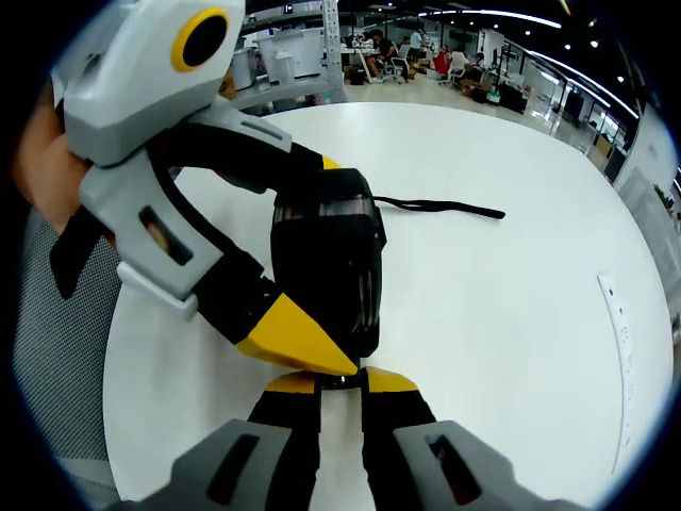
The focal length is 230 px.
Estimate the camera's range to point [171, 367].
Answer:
122 mm
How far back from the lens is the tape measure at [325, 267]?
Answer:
79 mm
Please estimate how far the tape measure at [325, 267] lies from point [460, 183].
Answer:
210 mm
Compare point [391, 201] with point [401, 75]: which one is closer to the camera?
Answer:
point [391, 201]
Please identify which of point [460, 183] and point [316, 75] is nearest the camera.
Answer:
point [460, 183]
